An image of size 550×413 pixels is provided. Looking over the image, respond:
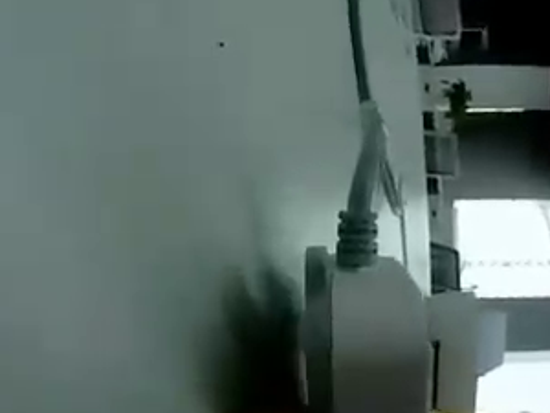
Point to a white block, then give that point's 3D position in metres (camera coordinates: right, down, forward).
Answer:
(464,344), at (0.508, 0.378, 0.912)

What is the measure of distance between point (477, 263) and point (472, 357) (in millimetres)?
2855

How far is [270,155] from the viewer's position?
120 millimetres

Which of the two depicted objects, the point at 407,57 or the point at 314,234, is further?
the point at 407,57

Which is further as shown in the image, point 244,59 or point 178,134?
point 244,59

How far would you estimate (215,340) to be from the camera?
0.280 ft

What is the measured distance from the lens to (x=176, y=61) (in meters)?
0.08

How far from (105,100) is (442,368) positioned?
43.61 inches

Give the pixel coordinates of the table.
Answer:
(24, 197)

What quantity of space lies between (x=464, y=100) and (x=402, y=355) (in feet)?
12.08

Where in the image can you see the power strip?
(373,399)

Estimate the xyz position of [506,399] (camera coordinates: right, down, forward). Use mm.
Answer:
(1594, 1383, 2123)

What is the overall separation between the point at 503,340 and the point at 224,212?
1.34m

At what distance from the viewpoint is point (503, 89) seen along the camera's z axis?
4.61m

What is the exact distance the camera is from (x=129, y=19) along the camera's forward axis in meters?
0.06

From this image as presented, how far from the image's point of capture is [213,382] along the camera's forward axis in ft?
0.27

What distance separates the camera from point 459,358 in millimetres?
912

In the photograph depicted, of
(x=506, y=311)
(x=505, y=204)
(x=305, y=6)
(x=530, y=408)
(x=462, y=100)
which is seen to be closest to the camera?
(x=305, y=6)

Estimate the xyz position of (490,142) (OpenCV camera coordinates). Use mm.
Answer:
(3214, -1036, 5140)

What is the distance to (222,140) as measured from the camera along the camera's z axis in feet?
0.31
